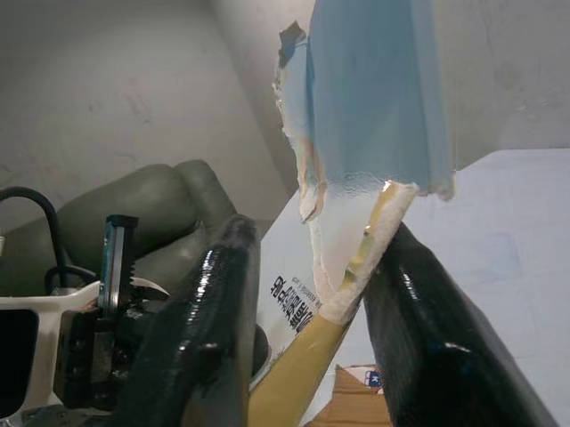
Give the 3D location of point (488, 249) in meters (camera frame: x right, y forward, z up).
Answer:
(0.276, 0.470, -0.051)

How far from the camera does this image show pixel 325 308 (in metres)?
0.075

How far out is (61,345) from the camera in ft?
0.504

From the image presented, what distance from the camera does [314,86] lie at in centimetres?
16.3

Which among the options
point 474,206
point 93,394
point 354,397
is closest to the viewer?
point 93,394

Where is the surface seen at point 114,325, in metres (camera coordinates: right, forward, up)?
(-0.074, 0.162, -0.052)

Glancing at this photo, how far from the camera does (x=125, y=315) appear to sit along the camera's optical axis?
0.544ft

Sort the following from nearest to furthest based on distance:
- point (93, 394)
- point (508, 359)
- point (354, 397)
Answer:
point (508, 359), point (93, 394), point (354, 397)

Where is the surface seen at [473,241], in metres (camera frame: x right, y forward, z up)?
(0.273, 0.501, -0.043)

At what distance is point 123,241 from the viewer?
0.565 feet

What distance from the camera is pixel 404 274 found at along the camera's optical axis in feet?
0.217

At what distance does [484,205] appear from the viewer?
0.584m

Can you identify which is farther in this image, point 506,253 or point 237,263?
point 506,253

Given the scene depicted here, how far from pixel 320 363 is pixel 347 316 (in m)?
0.011

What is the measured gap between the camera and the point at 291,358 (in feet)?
0.244

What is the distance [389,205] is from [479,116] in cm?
93.0

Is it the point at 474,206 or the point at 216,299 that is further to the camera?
the point at 474,206

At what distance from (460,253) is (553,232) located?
11.1 centimetres

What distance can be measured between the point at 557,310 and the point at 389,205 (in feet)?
1.220

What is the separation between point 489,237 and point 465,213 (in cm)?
10.0

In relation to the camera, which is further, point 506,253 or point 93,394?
point 506,253

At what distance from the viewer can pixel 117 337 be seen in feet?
0.528
